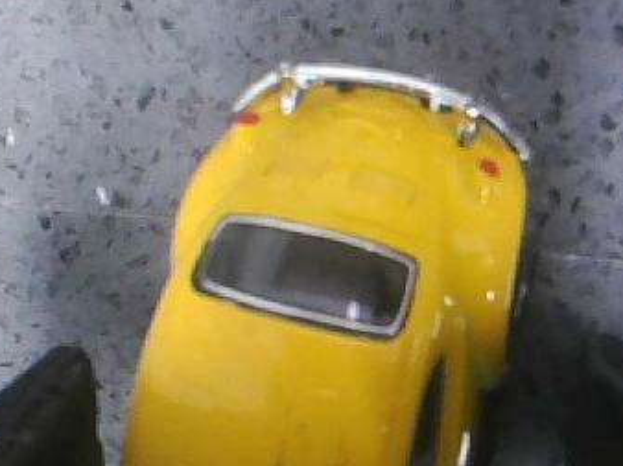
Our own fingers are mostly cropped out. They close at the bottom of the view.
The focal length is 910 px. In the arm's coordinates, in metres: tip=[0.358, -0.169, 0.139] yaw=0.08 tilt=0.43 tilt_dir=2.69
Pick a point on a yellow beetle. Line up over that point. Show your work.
Yellow beetle: at (323, 350)
Going straight down, the gripper lands at: (324, 451)
Offset right in the image ~ 0.006 m
Offset up in the image ~ 0.020 m
Image right, in the arm's axes = (cos(yaw), sin(yaw)) = (cos(0.08), sin(0.08)) = (0.997, 0.080)
Image up, in the arm's axes = (-sin(yaw), cos(yaw)) = (-0.080, 0.997)
Move = offset right * image right + offset up * image up = 0.006 * (0.997, 0.080) + 0.020 * (-0.080, 0.997) = (0.004, 0.020) m
Goal = tip + move = (0.358, -0.169) + (0.004, 0.020) = (0.362, -0.149) m
Length of the move = sqrt(0.004**2 + 0.020**2) = 0.02040 m
Lined up before moving (within 0.02 m)? 0.02040 >= 0.02, so no
